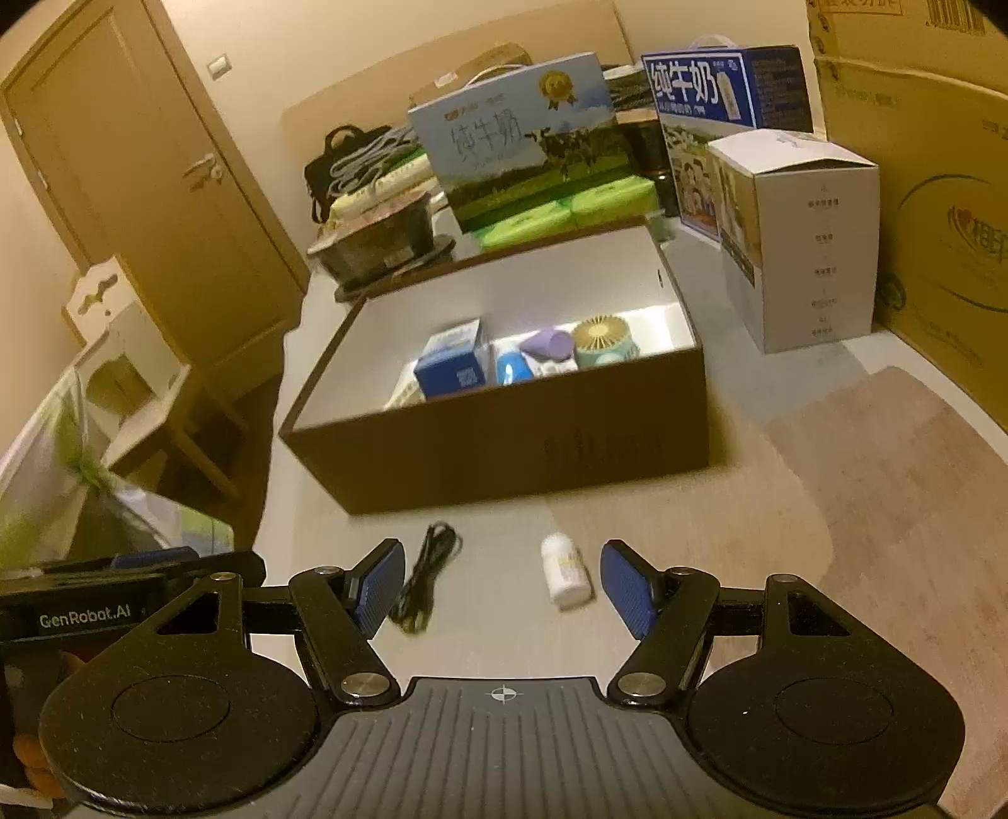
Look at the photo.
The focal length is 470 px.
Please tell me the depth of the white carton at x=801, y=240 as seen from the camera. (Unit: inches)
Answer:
12.6 inches
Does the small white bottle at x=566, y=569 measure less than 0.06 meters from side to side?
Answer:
yes
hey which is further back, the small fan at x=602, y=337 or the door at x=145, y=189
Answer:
the door
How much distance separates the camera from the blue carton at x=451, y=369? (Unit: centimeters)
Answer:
45.9 centimeters
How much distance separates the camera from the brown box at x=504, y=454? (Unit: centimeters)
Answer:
35.6 centimeters
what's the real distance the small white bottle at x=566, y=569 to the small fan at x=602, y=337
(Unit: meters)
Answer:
0.243 meters
